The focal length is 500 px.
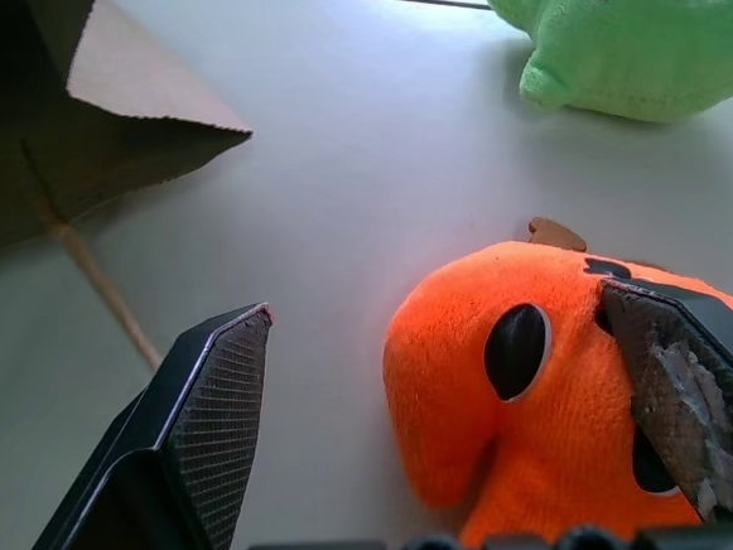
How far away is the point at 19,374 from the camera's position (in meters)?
0.133

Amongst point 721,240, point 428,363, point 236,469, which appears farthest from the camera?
point 721,240

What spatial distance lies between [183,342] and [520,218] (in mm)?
126

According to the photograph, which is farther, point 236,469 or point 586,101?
point 586,101

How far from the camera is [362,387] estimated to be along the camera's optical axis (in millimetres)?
133

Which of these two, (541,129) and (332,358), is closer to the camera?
(332,358)

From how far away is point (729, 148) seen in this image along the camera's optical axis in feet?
0.640

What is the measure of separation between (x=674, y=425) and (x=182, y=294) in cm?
12.4

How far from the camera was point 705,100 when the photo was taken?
17.6 centimetres

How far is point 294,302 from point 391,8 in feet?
0.520

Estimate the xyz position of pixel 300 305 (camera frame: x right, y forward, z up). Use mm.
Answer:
(-19, 148, -9)

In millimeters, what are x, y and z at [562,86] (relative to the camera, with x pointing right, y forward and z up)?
(71, 179, 69)

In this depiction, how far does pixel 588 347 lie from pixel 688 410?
2.9cm

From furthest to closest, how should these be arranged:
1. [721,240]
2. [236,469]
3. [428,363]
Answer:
[721,240] → [428,363] → [236,469]

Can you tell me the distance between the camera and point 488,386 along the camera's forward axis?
4.50 inches

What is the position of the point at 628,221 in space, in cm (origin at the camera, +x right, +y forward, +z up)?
(9.2, 17.3, 1.9)

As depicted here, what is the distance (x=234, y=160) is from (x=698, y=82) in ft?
0.539

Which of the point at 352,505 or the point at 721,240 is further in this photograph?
the point at 721,240

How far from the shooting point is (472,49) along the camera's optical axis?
0.217 meters

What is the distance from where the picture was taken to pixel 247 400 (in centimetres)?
9.0

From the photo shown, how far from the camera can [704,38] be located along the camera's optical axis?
0.540 feet

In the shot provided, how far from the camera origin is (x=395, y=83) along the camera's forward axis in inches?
8.00

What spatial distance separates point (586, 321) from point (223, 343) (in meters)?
0.071
